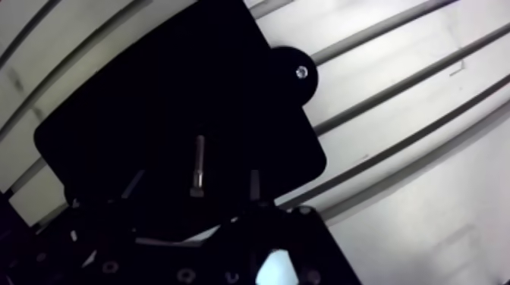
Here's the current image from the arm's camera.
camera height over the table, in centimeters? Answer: 20.4 centimetres
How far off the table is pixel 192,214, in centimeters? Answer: 1.5 centimetres
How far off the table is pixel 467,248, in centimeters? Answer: 1.6 centimetres
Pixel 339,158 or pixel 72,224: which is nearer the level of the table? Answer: pixel 339,158
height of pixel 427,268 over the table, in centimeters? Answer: 1.5 centimetres
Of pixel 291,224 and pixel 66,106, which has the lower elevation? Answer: pixel 66,106
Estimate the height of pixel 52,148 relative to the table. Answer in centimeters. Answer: 1.8 centimetres
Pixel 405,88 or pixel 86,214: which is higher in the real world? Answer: pixel 86,214
